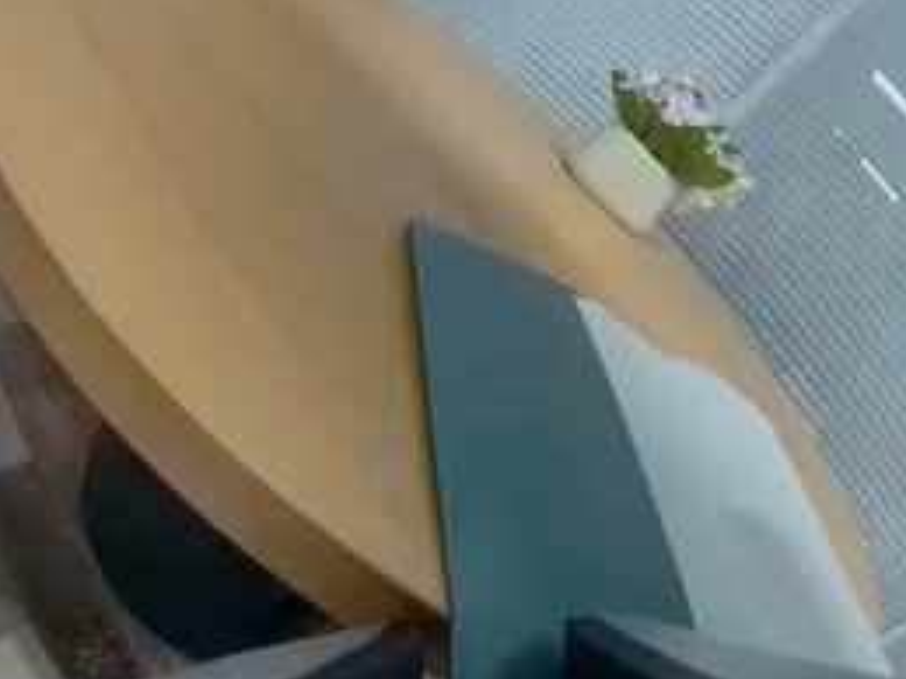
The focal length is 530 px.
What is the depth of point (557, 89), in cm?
105.8
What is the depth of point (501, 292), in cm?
17.5
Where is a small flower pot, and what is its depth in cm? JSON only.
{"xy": [620, 176], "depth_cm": 54.3}
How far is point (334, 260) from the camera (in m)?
0.14
